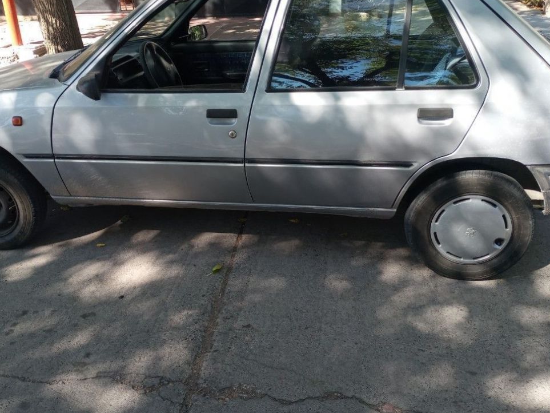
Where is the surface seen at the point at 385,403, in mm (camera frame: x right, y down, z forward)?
(506, 906, 2795)

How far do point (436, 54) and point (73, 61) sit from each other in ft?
7.62

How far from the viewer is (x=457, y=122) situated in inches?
129

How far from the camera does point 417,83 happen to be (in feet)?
11.0

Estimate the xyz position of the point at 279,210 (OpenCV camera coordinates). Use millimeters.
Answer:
(28, 27, 3772)

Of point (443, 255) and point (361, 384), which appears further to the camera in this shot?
point (443, 255)

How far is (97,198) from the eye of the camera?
3903 millimetres

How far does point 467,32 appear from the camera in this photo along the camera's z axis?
10.7 feet

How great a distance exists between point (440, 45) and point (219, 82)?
163 cm

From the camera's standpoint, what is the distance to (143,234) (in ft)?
14.1

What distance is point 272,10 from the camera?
342cm

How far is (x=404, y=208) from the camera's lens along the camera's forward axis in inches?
161

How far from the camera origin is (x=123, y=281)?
12.3 ft

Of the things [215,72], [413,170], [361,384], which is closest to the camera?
[361,384]

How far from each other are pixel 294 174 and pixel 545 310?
1601mm

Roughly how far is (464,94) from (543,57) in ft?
1.53

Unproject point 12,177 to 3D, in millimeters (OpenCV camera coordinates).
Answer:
(-1727, -193, 3828)

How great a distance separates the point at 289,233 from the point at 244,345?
4.15 feet

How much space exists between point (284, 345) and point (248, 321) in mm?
291

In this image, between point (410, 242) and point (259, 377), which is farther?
point (410, 242)

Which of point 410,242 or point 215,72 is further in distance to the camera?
point 215,72

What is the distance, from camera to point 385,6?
3.39 meters

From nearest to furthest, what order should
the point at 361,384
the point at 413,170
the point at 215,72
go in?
the point at 361,384
the point at 413,170
the point at 215,72
